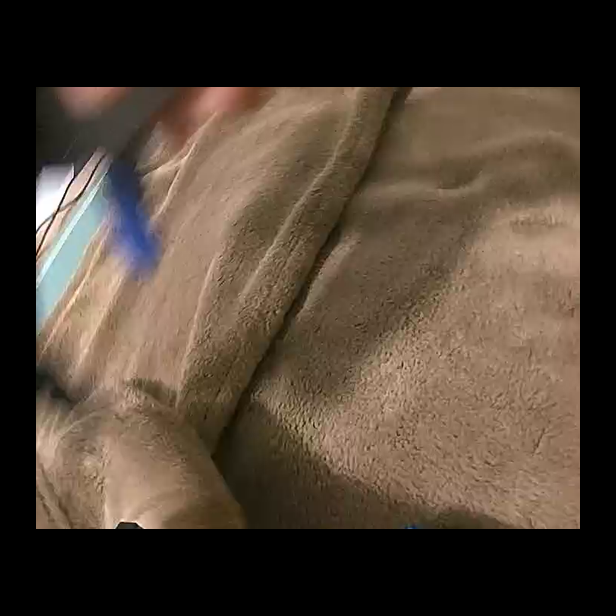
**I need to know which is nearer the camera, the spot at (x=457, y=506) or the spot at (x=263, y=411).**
spot at (x=457, y=506)

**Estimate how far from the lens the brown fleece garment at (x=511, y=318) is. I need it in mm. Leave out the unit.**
145

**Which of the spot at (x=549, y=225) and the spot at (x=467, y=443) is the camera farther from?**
spot at (x=549, y=225)

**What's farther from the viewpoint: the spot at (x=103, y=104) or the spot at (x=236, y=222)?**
spot at (x=236, y=222)

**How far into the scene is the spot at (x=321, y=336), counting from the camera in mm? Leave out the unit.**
183

